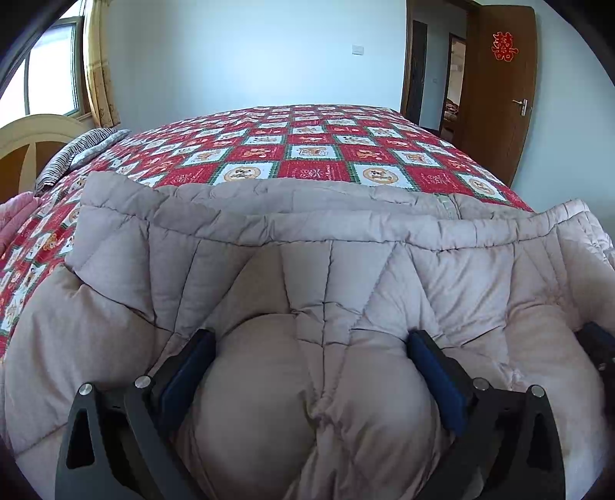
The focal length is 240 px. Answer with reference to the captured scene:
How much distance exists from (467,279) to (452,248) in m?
0.02

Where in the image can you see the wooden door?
[496,115]

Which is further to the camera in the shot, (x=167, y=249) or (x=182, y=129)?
(x=182, y=129)

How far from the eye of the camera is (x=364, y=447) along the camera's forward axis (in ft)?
0.21

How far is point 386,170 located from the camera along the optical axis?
1.005 feet

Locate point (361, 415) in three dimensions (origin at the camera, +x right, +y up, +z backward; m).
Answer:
(0.019, -0.057, -0.073)

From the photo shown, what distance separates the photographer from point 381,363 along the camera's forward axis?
0.09 meters

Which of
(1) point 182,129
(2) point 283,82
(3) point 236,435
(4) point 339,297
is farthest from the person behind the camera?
(2) point 283,82

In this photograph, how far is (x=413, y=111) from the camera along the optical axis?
2667mm

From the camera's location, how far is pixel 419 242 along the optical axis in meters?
0.14

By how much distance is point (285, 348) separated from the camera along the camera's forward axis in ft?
0.33

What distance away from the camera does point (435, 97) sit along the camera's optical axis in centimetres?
258.1

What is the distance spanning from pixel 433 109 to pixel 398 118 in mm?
3208

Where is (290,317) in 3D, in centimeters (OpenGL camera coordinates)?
(-0.9, -2.6, -11.3)

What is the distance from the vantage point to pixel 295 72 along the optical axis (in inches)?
54.21

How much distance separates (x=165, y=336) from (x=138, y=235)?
66 mm

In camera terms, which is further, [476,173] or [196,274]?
[476,173]
